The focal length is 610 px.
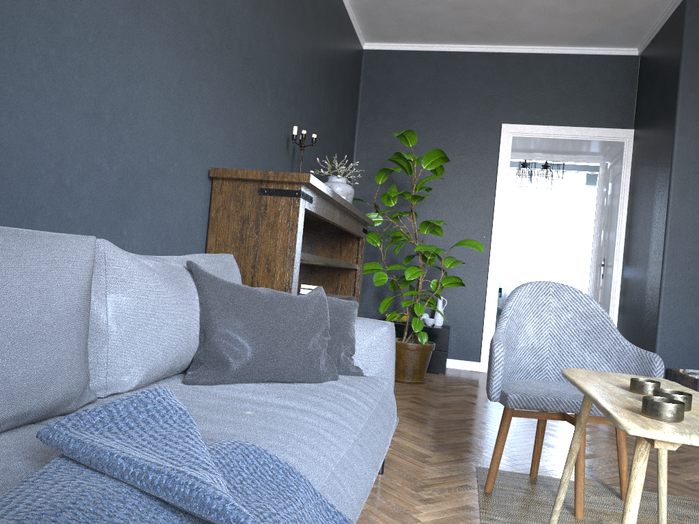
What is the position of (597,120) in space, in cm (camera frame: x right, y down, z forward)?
(222, -136, 543)

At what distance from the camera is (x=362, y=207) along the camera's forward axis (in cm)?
579

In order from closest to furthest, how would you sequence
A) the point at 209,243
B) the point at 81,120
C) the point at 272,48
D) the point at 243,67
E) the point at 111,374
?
the point at 111,374 → the point at 81,120 → the point at 209,243 → the point at 243,67 → the point at 272,48

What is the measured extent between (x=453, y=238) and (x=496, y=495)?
3.62 m

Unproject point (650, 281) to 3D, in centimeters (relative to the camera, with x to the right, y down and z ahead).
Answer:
(223, 7, 449)

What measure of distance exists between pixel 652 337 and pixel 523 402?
2.74 meters

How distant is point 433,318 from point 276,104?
103 inches

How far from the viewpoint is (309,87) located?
13.5ft

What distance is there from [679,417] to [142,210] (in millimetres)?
1762

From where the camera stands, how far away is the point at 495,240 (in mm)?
5526

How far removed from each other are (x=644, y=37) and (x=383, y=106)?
2298 mm

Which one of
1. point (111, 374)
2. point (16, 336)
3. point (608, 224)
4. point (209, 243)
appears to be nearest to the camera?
point (16, 336)

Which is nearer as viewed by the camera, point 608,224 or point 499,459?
point 499,459

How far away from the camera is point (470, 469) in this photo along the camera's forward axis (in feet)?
8.25

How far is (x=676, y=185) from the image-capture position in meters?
4.24

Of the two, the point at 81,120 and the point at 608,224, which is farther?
the point at 608,224

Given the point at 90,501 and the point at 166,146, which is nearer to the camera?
the point at 90,501

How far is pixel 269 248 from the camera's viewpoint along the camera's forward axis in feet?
8.56

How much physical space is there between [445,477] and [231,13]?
87.1 inches

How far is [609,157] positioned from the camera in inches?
239

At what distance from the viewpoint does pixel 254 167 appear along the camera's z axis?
3.21 m

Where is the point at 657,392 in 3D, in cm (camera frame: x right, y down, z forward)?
(63, 25, 124)

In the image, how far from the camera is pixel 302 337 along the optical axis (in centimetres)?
182
